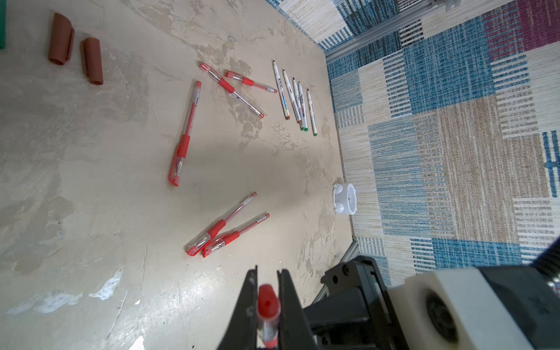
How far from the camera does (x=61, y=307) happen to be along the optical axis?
0.166m

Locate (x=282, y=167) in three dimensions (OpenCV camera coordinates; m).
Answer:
(0.025, -0.005, 0.438)

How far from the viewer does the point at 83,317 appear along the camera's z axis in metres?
0.175

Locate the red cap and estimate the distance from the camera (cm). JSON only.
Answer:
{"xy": [267, 303], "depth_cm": 7.3}

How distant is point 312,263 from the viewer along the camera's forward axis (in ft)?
1.598

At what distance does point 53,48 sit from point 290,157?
38.9 cm

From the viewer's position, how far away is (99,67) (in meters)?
0.201

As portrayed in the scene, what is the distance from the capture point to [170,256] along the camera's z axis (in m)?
0.237

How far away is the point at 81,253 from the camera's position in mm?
179

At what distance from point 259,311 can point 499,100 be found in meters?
0.805

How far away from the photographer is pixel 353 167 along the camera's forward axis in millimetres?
783

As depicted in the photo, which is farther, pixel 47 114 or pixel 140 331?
pixel 140 331

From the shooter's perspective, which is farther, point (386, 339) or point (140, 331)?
point (140, 331)

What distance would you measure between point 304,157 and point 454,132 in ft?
1.556

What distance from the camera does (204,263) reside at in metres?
0.268

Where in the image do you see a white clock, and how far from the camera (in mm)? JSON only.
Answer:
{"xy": [346, 203], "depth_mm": 649}

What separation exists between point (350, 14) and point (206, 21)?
0.508 metres

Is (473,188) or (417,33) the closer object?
(473,188)

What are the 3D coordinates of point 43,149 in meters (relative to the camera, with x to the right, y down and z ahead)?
(-0.198, -0.017, 0.170)
